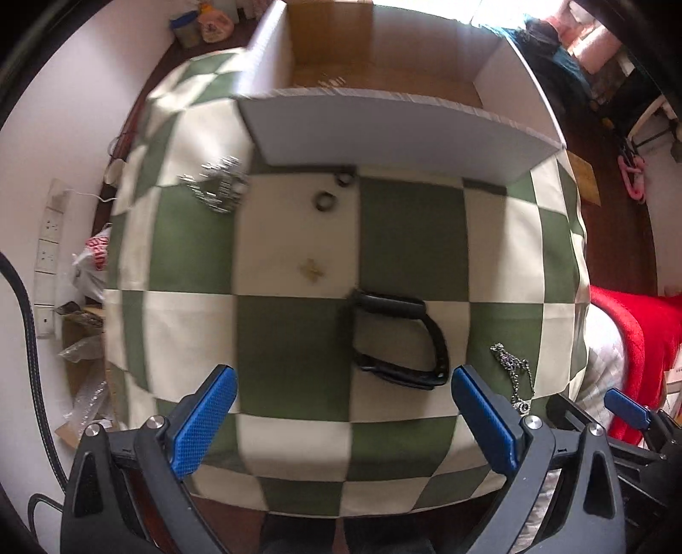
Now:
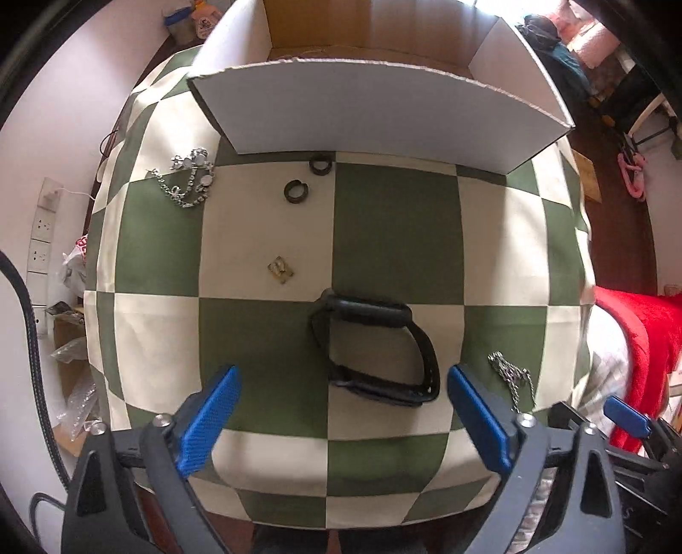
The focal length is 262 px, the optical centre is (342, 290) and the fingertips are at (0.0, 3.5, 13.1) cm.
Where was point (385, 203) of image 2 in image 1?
[401, 213]
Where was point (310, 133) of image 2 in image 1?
[341, 151]
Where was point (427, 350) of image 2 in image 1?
[439, 340]
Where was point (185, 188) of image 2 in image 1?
[218, 194]
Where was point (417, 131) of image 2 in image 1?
[430, 151]
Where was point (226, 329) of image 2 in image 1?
[261, 323]
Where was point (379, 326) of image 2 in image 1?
[398, 318]
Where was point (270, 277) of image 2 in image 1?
[302, 277]
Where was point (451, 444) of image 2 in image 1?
[459, 427]
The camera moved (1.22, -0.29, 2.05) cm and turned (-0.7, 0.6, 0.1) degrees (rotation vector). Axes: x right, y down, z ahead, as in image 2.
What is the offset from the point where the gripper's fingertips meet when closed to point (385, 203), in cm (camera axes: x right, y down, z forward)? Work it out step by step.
Match in image 1: (401, 213)
Lens distortion: too large to triangulate
Depth ≈ 13.8 cm
Right of the camera ≈ 2.4 cm
Down from the camera ≈ -4.8 cm
From the fingertips = (right, down, depth) - fingertips = (2.4, -4.8, 13.8) - (0.0, 3.5, 13.1) = (2.4, -8.3, 0.7) cm
If I closed now, would that point be between the fingertips? no
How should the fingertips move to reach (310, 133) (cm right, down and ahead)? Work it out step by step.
Match in image 1: (341, 151)
Lens distortion: too large to triangulate
Depth ≈ 11.8 cm
Right of the camera ≈ -1.7 cm
Down from the camera ≈ -8.2 cm
From the fingertips = (right, down, depth) - fingertips = (-1.7, -8.2, 11.8) - (0.0, 3.5, 13.1) = (-1.7, -11.7, -1.3) cm
If I closed now, would that point be between the fingertips? no
